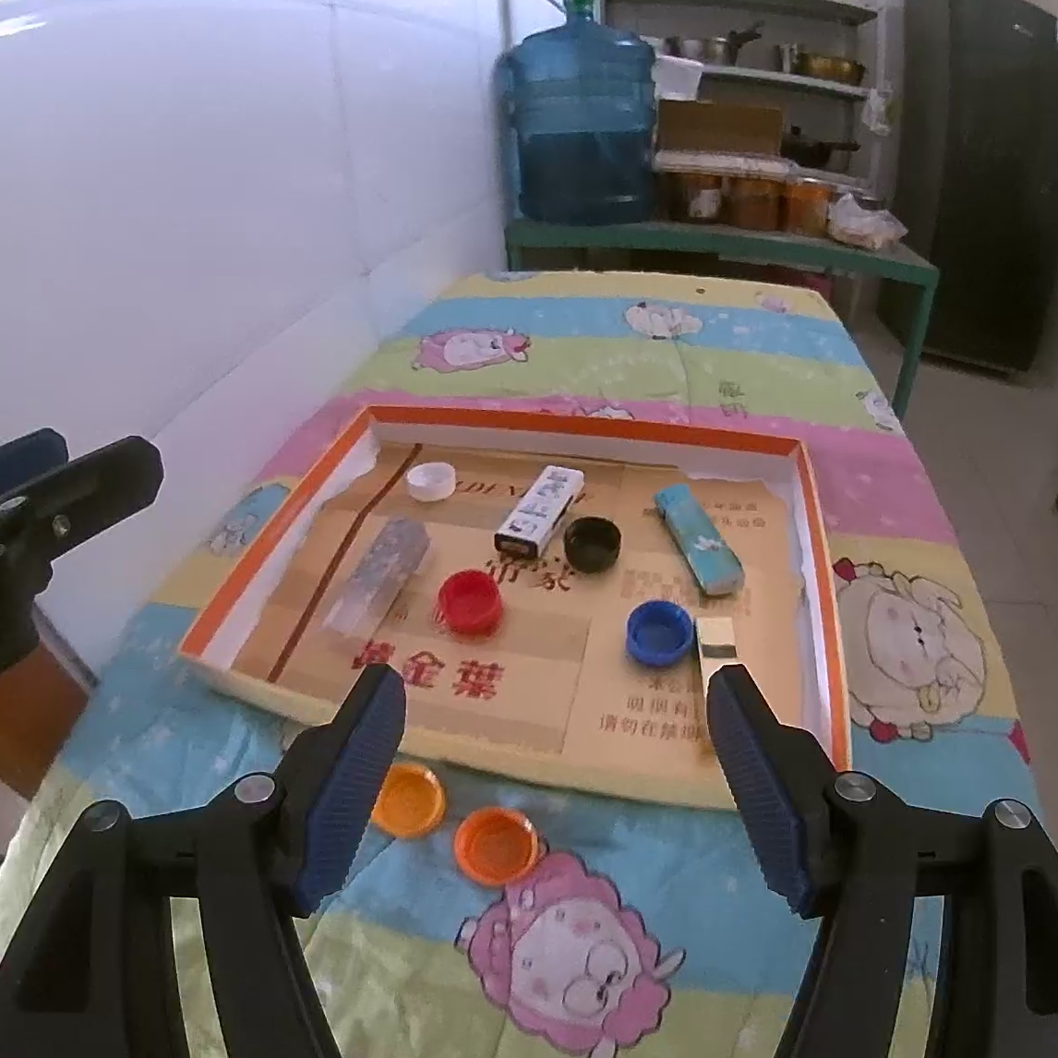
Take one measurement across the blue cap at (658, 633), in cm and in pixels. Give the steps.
True size ≈ 3.1 cm
Endpoints: (627, 633), (693, 633)
Size in pixels = 693 − 627 = 66 px
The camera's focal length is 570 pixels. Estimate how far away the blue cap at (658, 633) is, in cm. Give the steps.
Depth = focal length × true size ÷ size in pixels = 570 × 3.1 ÷ 66 = 26.8 cm
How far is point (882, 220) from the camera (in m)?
0.831
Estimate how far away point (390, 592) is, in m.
0.282
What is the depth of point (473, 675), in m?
0.255
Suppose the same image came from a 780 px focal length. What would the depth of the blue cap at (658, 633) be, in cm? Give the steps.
Depth = focal length × true size ÷ size in pixels = 780 × 3.1 ÷ 66 = 36.6 cm
